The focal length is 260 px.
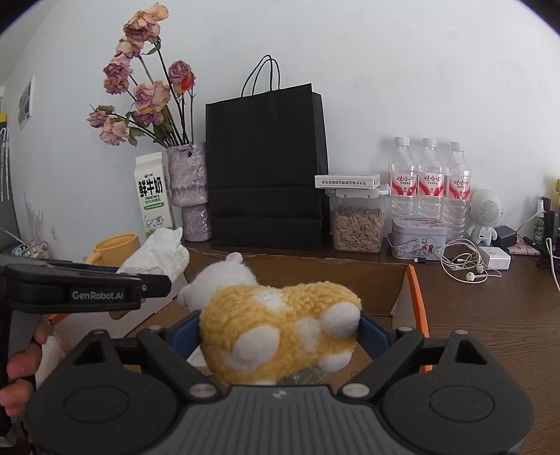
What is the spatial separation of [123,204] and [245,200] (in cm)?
59.1

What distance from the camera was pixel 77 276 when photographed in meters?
0.108

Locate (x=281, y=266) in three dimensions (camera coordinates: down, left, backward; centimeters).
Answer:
(1.7, -0.1, -31.5)

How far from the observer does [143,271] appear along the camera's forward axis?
0.649 ft

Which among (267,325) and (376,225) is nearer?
(267,325)

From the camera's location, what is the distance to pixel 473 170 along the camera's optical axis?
0.442m

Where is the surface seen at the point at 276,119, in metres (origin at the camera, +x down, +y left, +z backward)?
(-0.256, 0.008, -0.455)

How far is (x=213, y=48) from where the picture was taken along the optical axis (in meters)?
0.523

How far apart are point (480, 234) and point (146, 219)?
0.758 m

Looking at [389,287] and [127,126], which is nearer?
[389,287]

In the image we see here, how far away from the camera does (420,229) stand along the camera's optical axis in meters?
0.414

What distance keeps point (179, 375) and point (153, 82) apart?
0.863m

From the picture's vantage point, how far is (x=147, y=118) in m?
0.449

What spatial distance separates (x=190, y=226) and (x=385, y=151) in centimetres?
48.5

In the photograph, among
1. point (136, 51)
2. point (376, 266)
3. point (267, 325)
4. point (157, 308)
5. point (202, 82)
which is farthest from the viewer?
point (202, 82)

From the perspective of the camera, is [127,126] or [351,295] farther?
[127,126]

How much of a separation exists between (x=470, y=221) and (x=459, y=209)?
49mm

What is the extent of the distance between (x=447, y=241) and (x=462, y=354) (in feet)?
1.579

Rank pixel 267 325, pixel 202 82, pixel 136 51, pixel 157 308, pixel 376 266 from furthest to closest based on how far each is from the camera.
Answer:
pixel 202 82 > pixel 136 51 > pixel 157 308 > pixel 376 266 > pixel 267 325

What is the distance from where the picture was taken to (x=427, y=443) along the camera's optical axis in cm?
3.4

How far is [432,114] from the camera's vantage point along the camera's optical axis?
0.435 meters

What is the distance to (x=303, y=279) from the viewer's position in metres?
0.310

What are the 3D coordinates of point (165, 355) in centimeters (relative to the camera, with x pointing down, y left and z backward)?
(3.1, 3.5, -6.9)
